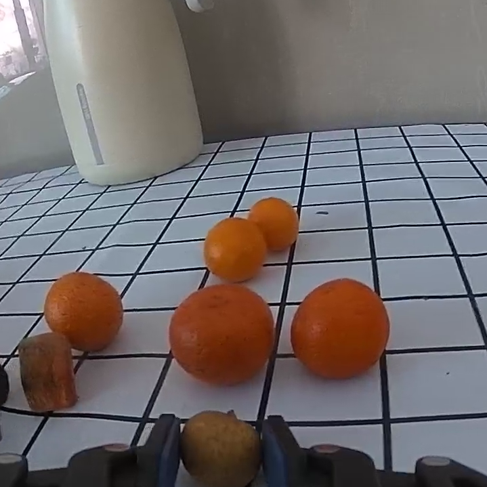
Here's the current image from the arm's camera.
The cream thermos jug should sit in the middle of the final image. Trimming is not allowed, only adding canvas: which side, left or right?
left
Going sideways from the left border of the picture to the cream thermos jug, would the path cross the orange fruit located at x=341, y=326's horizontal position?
no
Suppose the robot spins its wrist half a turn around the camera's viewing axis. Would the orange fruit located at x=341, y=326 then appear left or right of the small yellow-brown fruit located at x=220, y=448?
left
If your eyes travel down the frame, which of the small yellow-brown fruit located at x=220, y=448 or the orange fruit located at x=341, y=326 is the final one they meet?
the small yellow-brown fruit
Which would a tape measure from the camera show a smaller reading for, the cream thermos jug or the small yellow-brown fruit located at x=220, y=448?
the small yellow-brown fruit
